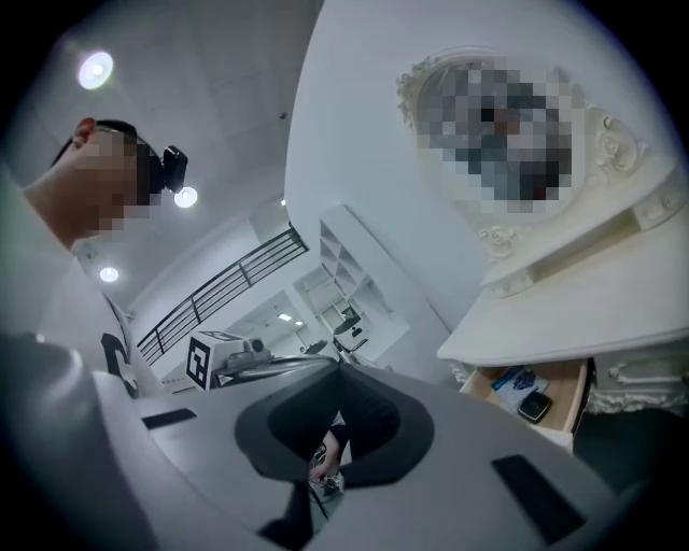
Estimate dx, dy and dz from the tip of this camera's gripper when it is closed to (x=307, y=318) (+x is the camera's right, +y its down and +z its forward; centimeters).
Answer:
(-66.1, 62.8, 296.4)

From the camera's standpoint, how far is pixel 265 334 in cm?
430.7

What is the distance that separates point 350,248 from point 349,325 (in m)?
1.454

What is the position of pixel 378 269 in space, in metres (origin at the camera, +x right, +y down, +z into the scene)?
(0.275, -0.100, 1.199)

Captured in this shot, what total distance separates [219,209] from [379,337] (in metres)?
4.660

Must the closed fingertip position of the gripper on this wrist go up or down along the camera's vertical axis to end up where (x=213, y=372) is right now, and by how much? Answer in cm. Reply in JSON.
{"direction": "down", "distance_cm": 4.4}

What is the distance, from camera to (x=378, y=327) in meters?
1.677

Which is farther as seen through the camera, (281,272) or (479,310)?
(281,272)

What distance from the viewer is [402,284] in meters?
1.172

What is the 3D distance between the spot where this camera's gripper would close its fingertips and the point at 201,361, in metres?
0.161

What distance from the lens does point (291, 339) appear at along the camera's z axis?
478.5 cm

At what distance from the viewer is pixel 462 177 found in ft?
1.580

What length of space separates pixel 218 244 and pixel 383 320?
178.25 inches

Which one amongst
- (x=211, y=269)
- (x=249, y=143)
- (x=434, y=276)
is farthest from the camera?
(x=211, y=269)

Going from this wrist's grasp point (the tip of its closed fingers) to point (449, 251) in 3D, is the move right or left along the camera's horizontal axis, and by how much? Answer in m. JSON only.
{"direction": "right", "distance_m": 0.581}

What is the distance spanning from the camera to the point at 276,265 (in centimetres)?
346.7

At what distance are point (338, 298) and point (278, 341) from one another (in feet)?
7.808

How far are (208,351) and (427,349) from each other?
49.17 inches

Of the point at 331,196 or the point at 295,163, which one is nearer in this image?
the point at 331,196

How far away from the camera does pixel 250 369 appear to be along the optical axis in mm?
155

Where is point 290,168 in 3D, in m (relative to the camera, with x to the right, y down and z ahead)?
(-0.723, -1.606, 1.938)

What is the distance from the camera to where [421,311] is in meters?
1.119

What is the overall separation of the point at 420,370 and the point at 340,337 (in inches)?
60.04

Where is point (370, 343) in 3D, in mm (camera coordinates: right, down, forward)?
(275, 578, 1471)

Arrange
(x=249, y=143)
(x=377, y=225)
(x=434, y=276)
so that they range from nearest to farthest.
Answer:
(x=434, y=276)
(x=377, y=225)
(x=249, y=143)

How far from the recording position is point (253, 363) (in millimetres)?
175

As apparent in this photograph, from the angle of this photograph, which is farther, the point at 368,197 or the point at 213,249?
the point at 213,249
